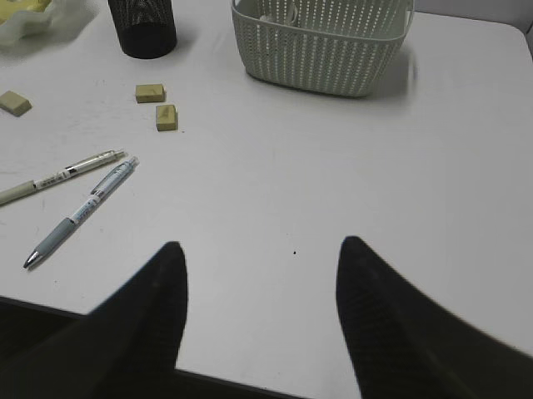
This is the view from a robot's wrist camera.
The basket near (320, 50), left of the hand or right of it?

right

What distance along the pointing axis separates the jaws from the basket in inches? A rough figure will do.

15

